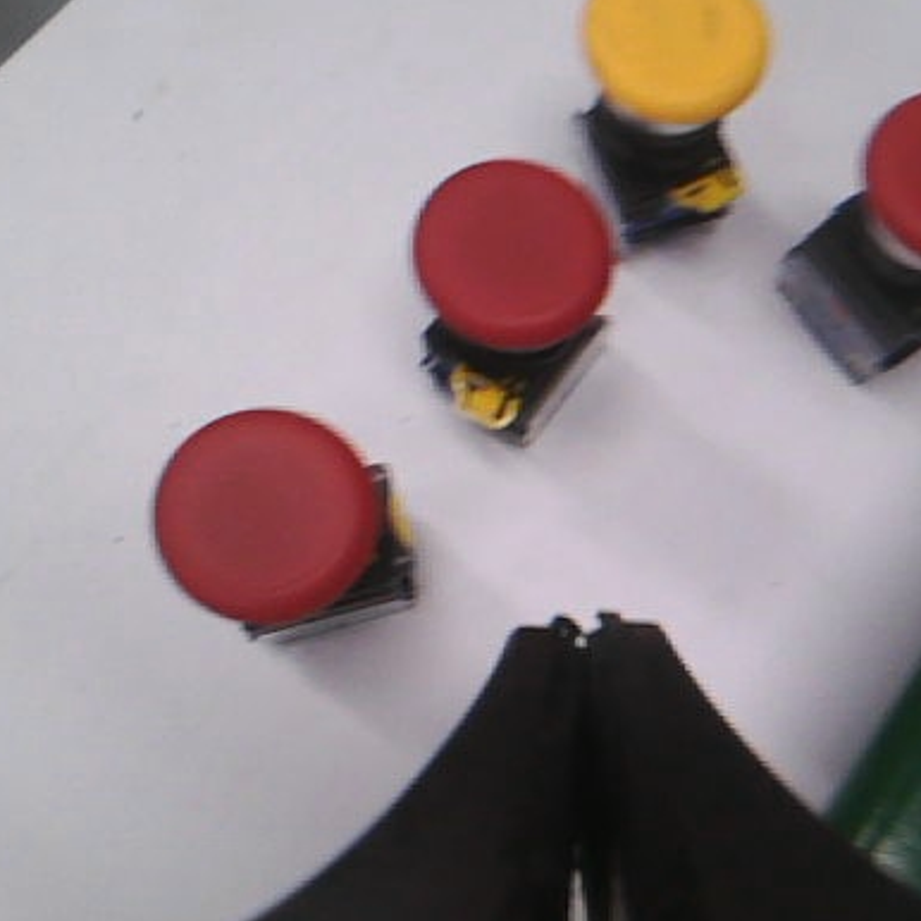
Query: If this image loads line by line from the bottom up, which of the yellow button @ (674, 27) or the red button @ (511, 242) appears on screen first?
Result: the red button
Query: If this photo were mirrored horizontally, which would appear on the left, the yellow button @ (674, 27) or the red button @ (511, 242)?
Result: the yellow button
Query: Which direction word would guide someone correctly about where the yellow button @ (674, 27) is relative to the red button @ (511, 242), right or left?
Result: right
